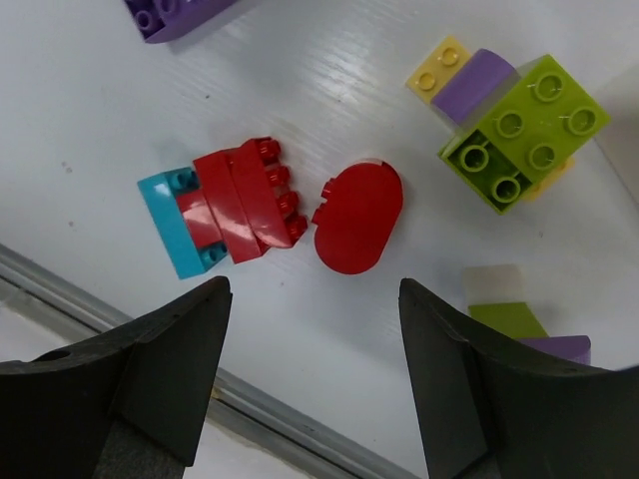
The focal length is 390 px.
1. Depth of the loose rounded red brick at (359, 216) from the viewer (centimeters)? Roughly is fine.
21 cm.
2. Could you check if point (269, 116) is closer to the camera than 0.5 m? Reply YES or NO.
YES.
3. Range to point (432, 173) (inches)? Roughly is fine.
9 in.
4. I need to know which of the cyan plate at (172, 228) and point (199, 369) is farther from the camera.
The cyan plate at (172, 228).
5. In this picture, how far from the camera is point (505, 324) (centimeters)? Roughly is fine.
20 cm.
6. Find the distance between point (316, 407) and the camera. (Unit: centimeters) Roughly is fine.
29 cm.
